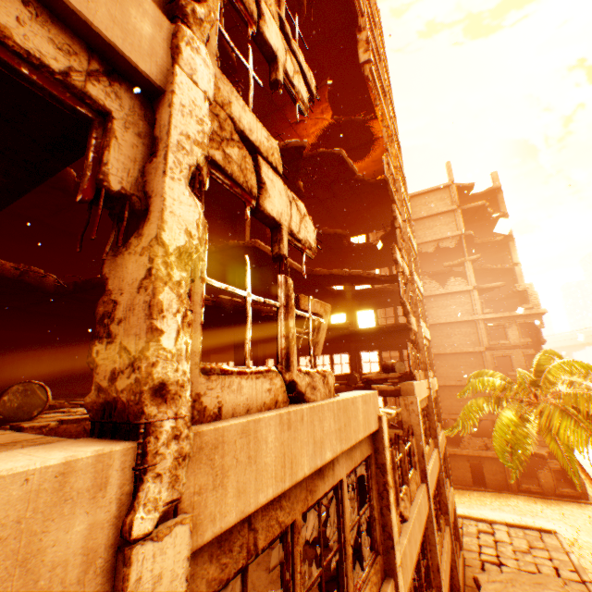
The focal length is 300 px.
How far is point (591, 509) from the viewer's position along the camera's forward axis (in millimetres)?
22344

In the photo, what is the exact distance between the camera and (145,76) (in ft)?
6.63

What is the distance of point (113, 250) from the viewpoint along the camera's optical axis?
206 centimetres

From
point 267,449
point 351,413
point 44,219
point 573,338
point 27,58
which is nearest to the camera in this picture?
point 27,58

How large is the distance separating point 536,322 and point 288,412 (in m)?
33.2

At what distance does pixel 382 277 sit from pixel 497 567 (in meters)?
16.1

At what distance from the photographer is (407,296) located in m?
13.9

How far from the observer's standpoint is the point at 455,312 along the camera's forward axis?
30844 millimetres

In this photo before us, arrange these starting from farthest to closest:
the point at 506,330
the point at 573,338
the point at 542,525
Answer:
1. the point at 573,338
2. the point at 506,330
3. the point at 542,525

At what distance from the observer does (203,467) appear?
192 centimetres

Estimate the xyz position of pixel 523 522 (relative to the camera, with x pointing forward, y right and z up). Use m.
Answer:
(20.03, 15.37, -15.31)

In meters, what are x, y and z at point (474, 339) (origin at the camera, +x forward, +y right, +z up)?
(29.48, 17.83, -4.38)

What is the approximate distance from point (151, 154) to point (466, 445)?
113ft

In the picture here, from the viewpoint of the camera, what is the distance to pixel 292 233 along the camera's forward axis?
13.1 feet

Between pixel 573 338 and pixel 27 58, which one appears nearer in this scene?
pixel 27 58

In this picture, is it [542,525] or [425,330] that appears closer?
[425,330]

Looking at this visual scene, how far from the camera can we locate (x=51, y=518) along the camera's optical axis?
1.22m

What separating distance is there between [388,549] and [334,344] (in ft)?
55.9

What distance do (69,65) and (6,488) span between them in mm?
2152

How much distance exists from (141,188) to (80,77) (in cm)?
66

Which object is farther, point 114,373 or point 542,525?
point 542,525

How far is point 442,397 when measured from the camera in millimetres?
29750

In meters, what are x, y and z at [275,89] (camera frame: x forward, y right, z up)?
(4.50, -0.32, 3.14)
